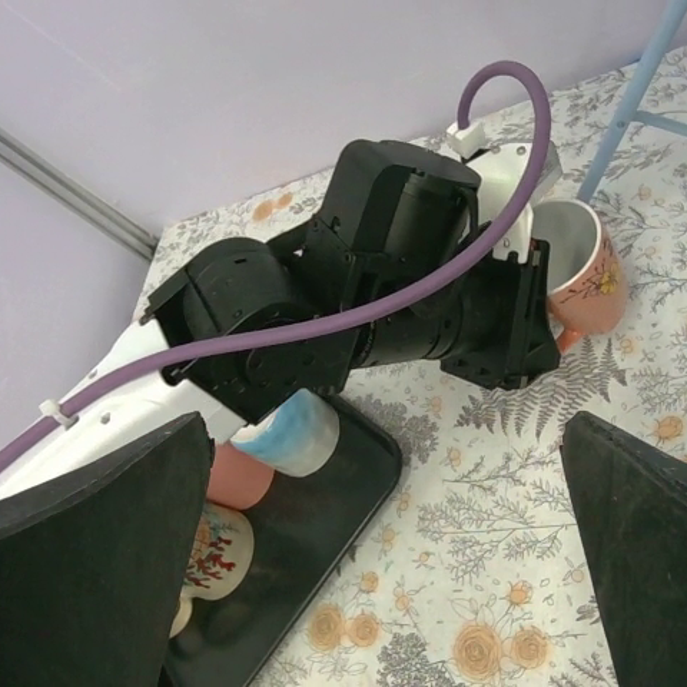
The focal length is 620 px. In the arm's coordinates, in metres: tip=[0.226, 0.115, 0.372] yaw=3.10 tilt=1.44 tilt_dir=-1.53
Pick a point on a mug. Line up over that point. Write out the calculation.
Mug: at (586, 285)
Where the gripper would land: (667, 618)
Offset right in the image ≈ 0.011 m (measured in the arm's xy plane; from this camera angle, the point appears left of the landing spot)
Offset up in the image ≈ 0.200 m
Image right, in the arm's axes = (cos(yaw), sin(yaw)) = (cos(3.10), sin(3.10)) = (-0.999, 0.042)
Image up, in the arm's axes = (-sin(yaw), cos(yaw)) = (-0.042, -0.999)
Move = offset right · image right + offset up · image up = 0.011 · (-0.999, 0.042) + 0.200 · (-0.042, -0.999) = (-0.019, -0.199) m
Goal = tip + move = (0.226, 0.115) + (-0.019, -0.199) = (0.207, -0.084) m
Length of the move = √((-0.019)² + (-0.199)²) = 0.200 m
Lined up before the move (within 0.02 m)? 0.200 ≥ 0.02, so no
